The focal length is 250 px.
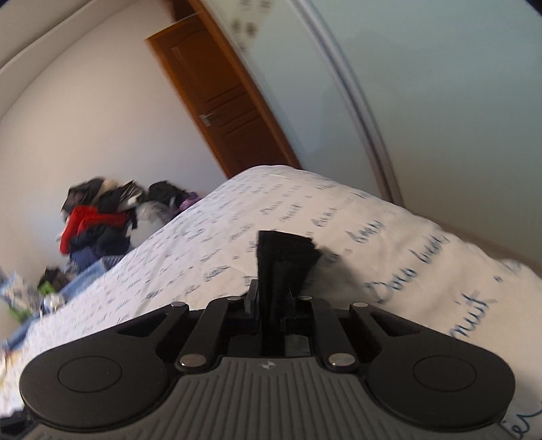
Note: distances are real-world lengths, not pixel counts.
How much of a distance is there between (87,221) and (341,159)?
1773 mm

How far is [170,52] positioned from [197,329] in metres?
2.69

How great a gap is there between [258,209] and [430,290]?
0.27 metres

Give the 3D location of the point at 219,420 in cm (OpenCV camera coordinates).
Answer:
(-1.0, 3.7, 3.7)

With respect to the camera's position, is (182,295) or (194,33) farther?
(194,33)

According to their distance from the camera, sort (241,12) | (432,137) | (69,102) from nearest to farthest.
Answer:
(432,137), (241,12), (69,102)

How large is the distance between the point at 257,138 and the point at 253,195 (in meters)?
2.12

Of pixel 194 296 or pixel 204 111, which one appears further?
pixel 204 111

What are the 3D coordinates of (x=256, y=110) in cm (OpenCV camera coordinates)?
(-12.9, -115.1, 230.4)

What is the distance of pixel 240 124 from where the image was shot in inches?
90.45

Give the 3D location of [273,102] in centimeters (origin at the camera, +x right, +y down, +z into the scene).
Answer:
(2.2, -66.1, 122.3)

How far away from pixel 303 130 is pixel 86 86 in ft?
7.56

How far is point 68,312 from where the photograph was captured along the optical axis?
542 millimetres

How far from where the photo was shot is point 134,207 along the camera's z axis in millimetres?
1925

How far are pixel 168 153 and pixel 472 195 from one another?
2.36 meters

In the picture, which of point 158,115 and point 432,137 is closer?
point 432,137

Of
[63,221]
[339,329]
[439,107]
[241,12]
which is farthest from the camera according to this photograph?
[63,221]

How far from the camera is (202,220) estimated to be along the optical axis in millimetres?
482

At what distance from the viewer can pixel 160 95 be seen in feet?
6.67

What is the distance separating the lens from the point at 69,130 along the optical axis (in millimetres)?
1813

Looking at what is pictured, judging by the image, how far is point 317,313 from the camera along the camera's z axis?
84 mm

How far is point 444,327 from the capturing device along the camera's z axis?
9.9 centimetres

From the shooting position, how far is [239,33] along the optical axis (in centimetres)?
97.7
